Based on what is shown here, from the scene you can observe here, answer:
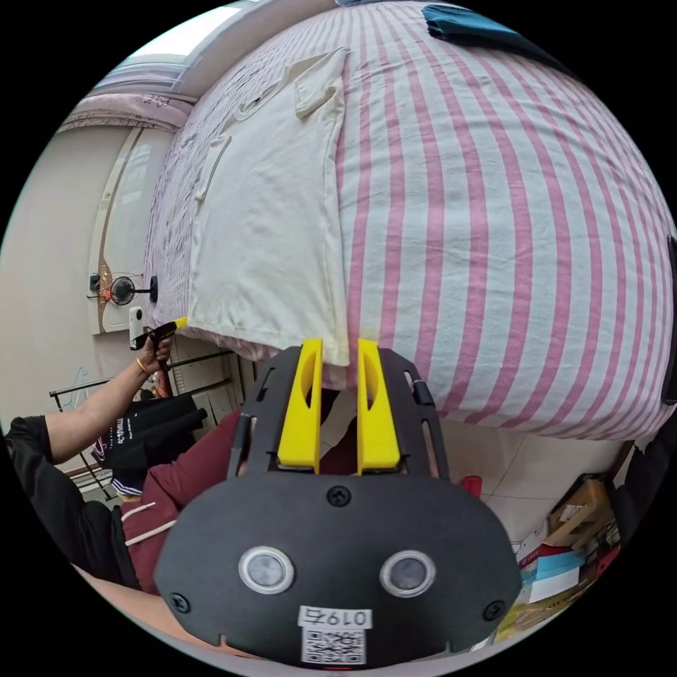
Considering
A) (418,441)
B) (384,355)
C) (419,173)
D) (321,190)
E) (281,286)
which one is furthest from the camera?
(281,286)

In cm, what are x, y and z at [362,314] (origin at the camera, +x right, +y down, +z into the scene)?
(1.9, -2.7, 17.6)

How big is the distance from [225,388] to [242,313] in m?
1.49

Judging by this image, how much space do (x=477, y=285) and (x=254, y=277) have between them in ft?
0.86

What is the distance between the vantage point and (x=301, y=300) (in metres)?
0.21

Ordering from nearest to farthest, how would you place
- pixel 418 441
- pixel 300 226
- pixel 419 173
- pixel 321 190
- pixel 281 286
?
pixel 418 441
pixel 419 173
pixel 321 190
pixel 300 226
pixel 281 286

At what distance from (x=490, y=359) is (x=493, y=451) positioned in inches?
32.45

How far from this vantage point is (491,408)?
131mm

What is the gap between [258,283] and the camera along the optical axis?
0.25 metres

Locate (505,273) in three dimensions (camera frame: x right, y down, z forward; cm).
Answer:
(11.5, -4.9, 10.4)

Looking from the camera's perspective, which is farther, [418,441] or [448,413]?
[448,413]

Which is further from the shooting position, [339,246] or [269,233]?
[269,233]

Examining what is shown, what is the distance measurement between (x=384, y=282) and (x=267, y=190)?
22.7 centimetres

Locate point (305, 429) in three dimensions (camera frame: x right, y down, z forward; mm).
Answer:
(-13, 31, 67)

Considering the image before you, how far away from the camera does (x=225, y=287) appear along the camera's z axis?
306 millimetres

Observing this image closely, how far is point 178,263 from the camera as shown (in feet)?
1.75

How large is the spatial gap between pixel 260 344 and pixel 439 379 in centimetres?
22.8

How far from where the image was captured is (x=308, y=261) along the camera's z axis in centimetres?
19.7

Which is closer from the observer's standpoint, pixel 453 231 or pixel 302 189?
pixel 453 231

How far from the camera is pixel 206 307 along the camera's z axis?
0.37 meters

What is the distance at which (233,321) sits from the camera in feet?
0.99

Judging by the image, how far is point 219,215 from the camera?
30.1cm

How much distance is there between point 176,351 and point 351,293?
1462 mm
